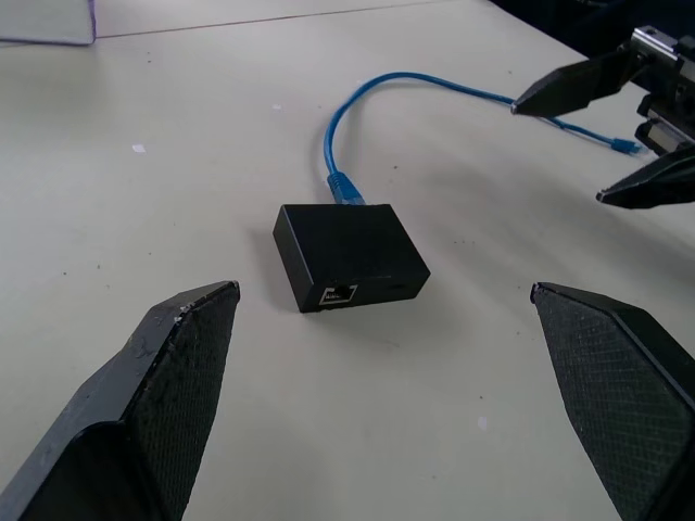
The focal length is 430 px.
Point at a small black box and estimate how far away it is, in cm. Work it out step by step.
Position in the image: (349, 255)
Edges: (282, 260), (411, 244)
Size in the image = √((411 - 282)² + (260 - 244)²) = 130 px
Real size ≈ 5.7 cm
Distance from the camera = focal length · real size / size in the image = 430 · 5.7 / 130 = 18.9 cm
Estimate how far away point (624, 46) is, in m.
0.228
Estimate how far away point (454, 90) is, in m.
0.362
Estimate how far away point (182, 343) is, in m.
0.070
